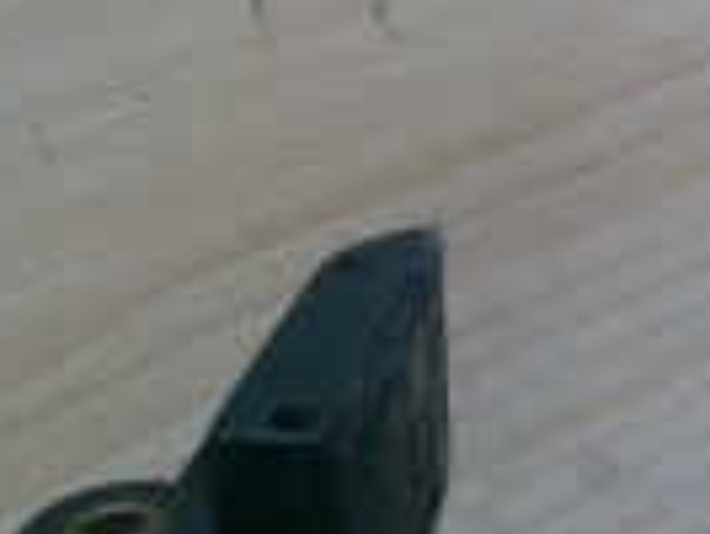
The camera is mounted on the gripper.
The nearer to the camera, of the spot at [509, 360] and the spot at [162, 531], is the spot at [162, 531].
The range from the camera to the spot at [162, 291] is 0.19 m.
Along the camera's viewing axis, the spot at [66, 504] is 0.08 m out.
From the viewpoint, the spot at [280, 98] is farther than the spot at [189, 445] by approximately 0.04 m.
In camera coordinates, the spot at [13, 178] has a depth of 0.21 m.
